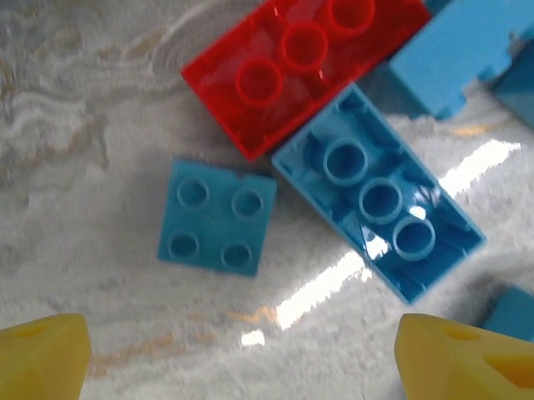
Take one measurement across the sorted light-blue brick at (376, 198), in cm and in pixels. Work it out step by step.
Actual size: about 3.1 cm
Edge pixels: (338, 232), (419, 161)
Size in the image = sqrt((419 - 338)^2 + (232 - 161)^2) = 108 px
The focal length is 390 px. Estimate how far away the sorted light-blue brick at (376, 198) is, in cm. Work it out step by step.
Depth = focal length * actual size / size in the image = 390 * 3.1 / 108 = 11.2 cm
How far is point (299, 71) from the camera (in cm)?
10.9
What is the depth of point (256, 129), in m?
0.11
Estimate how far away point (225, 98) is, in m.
0.11
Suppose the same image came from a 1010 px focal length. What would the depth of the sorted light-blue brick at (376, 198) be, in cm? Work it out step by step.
Depth = focal length * actual size / size in the image = 1010 * 3.1 / 108 = 29.0 cm
